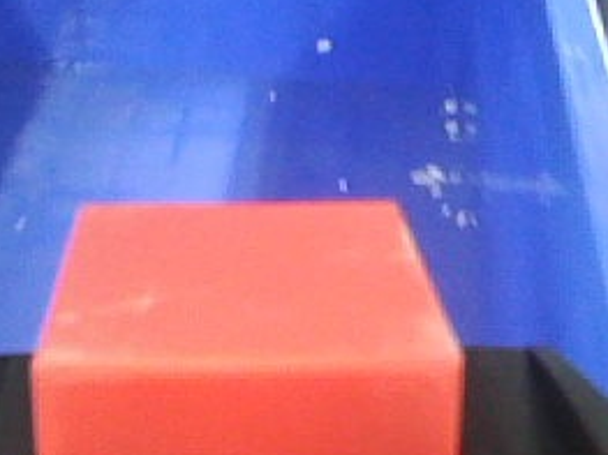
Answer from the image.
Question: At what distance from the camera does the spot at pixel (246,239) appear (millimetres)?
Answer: 110mm.

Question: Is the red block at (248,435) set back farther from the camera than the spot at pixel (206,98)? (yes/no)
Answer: No.

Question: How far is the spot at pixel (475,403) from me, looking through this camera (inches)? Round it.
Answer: 4in.

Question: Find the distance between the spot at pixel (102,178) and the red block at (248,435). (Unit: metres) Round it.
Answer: 0.51m.

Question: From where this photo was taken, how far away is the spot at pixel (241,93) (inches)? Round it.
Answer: 26in.

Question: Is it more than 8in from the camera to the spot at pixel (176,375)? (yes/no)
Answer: No.

